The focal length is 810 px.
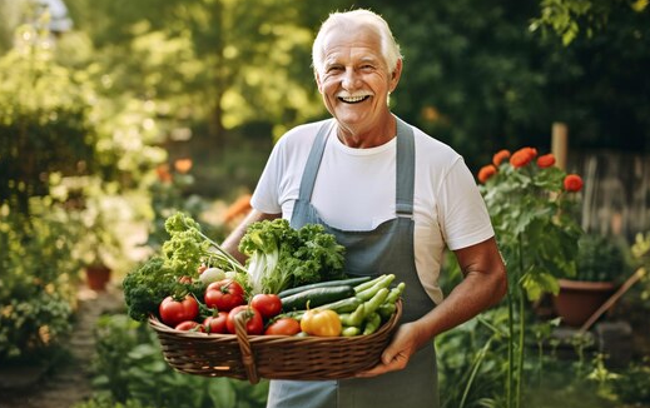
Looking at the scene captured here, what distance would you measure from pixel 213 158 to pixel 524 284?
1604cm

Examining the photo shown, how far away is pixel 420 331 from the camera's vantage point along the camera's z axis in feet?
7.63

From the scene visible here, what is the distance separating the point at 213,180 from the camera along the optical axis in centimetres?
1856

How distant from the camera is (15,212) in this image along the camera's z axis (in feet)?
21.6

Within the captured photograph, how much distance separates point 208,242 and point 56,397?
335 centimetres

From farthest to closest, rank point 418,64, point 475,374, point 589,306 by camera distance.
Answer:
point 418,64, point 589,306, point 475,374

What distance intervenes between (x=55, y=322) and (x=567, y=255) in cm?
356

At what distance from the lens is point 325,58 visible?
253cm

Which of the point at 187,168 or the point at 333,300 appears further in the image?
the point at 187,168

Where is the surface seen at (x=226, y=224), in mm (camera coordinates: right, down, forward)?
(-839, 175, 6856)

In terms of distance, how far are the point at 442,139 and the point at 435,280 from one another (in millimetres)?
9702

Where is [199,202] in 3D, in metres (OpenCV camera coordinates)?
(-1.08, -0.02, 6.96)

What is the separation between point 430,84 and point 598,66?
7.25 ft

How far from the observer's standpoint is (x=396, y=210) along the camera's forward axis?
8.20ft

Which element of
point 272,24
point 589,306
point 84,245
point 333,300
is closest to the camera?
point 333,300

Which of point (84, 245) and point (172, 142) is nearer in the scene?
point (84, 245)

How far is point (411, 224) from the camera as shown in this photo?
8.19 ft

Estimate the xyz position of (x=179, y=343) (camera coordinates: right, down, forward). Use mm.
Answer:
(-405, 389, 2258)

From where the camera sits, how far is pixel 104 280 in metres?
8.48

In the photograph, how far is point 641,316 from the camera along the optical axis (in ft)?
23.0

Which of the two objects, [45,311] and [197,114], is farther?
[197,114]

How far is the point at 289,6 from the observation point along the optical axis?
14876 millimetres

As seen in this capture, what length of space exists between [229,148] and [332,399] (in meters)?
18.1
